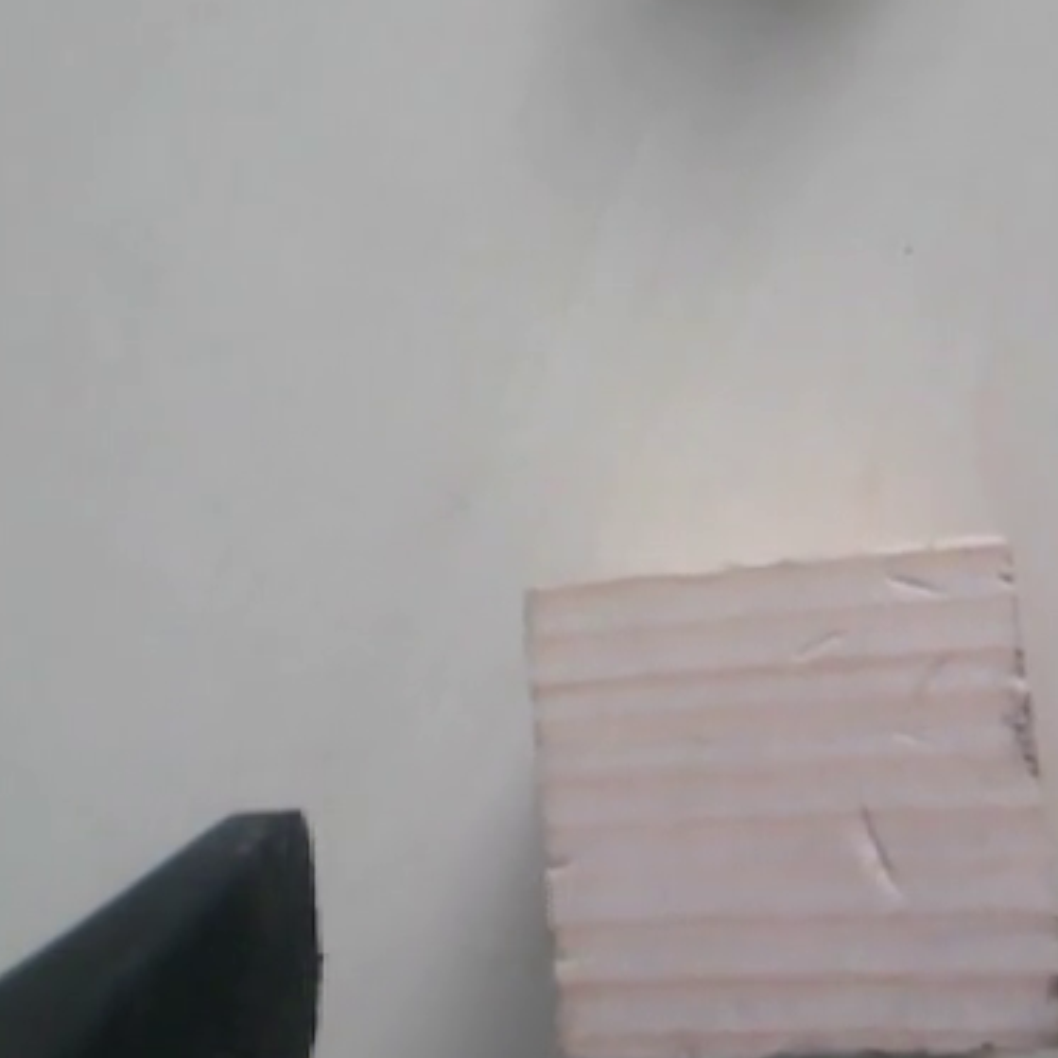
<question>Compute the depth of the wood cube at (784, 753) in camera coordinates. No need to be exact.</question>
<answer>14 centimetres</answer>
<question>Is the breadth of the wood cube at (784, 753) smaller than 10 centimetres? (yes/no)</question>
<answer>yes</answer>
